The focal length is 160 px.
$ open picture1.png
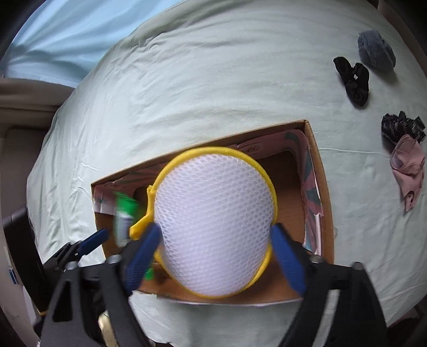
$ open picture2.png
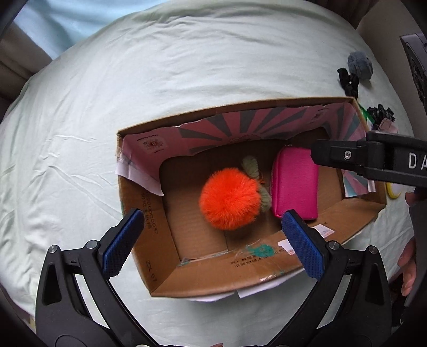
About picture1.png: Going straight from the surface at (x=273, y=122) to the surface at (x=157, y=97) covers 0.23 m.
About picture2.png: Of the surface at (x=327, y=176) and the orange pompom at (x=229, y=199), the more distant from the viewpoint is the surface at (x=327, y=176).
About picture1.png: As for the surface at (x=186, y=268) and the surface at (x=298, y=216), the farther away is the surface at (x=298, y=216).
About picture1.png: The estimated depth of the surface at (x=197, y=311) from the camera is 0.25 m.
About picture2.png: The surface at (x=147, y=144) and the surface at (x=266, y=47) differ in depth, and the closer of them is the surface at (x=147, y=144).
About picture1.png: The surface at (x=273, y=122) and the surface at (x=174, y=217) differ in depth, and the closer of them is the surface at (x=174, y=217).
